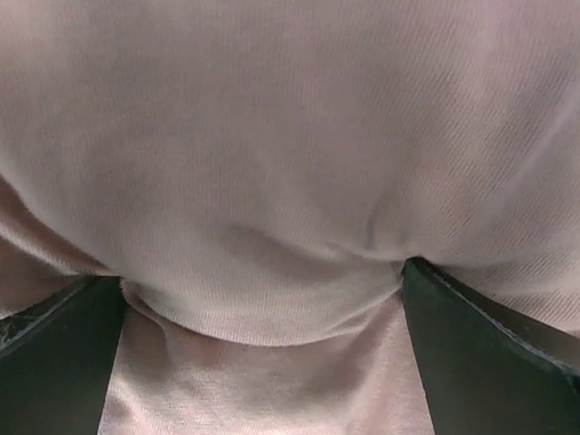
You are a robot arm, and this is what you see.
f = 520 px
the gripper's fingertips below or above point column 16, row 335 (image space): above
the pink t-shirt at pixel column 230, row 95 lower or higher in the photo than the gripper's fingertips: higher
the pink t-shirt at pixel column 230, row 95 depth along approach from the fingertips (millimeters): 9
